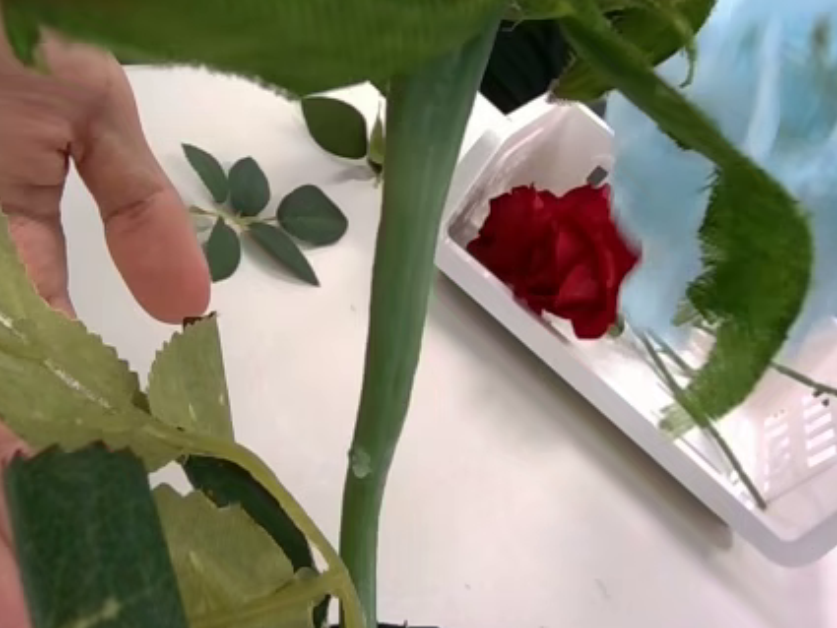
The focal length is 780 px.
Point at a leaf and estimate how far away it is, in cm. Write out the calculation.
Pixel: (306, 213)
Edge pixels: (287, 194), (333, 240)
Size in the image = √((333 − 287)² + (240 − 194)²) = 65 px
Real size ≈ 4.7 cm
Depth = focal length × real size ÷ size in the image = 780 × 4.7 ÷ 65 = 56.4 cm
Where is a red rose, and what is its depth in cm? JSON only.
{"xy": [576, 256], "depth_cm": 53.4}
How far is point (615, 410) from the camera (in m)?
0.547
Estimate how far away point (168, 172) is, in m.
0.507
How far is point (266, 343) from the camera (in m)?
0.446
